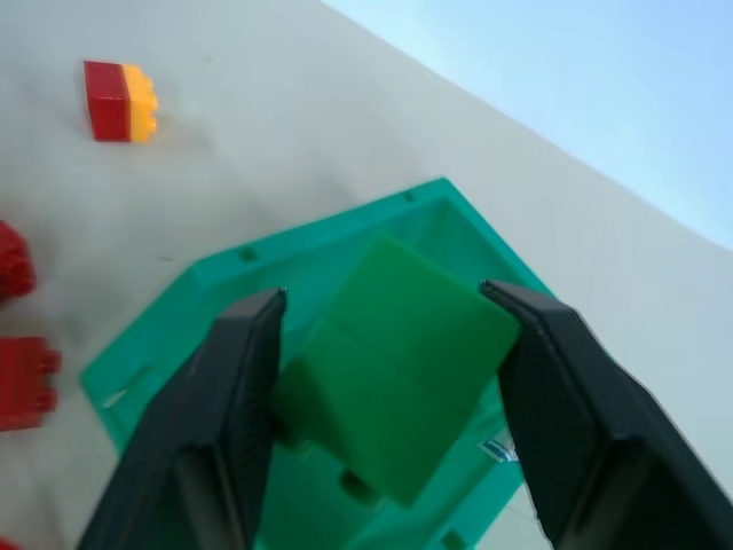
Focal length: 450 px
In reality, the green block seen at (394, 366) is 0.033m wide.
